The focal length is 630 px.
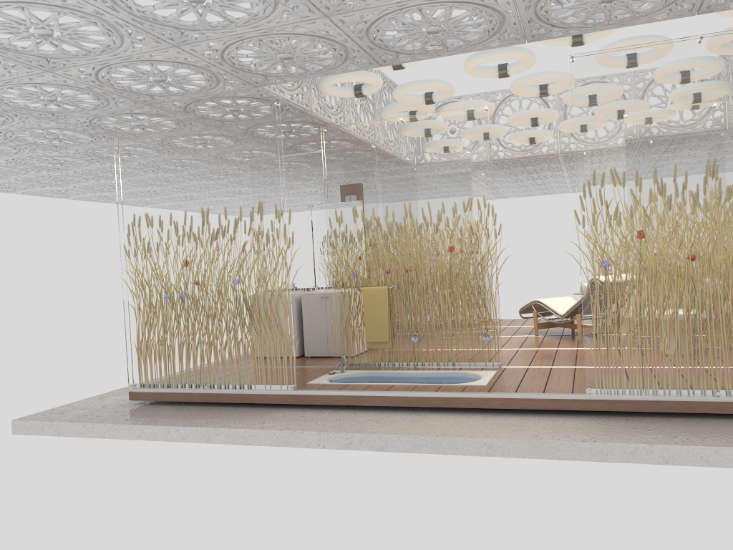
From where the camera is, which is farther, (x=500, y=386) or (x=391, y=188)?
(x=391, y=188)

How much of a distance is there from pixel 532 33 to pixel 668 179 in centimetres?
149

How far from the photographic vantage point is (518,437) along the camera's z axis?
14.6 ft

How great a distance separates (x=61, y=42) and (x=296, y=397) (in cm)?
338

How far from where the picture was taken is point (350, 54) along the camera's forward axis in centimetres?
511

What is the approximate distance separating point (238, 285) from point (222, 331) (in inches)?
18.3

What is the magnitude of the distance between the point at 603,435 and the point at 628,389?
0.59 meters

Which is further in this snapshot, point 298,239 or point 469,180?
point 298,239

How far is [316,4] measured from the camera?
13.4ft

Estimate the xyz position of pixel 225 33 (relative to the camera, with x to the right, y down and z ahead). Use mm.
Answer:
(-1002, -1713, 4500)

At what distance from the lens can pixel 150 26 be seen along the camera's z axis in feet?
14.1

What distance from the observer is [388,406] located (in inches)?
222

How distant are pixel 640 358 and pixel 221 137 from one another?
403 centimetres

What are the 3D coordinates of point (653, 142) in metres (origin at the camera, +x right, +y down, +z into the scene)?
(2.11, -0.97, 4.67)

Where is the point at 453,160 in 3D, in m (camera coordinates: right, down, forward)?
(0.88, -1.15, 6.41)

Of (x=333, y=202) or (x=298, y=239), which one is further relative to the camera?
(x=298, y=239)

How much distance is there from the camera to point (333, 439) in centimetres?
485

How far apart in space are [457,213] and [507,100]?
18.2ft

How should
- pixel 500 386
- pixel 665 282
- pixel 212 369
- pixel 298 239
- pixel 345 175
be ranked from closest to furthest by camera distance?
pixel 665 282, pixel 500 386, pixel 212 369, pixel 345 175, pixel 298 239

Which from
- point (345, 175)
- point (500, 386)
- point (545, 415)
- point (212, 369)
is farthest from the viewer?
point (345, 175)

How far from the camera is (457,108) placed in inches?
318

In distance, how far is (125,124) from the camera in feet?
20.4

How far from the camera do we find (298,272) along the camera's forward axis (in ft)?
27.5
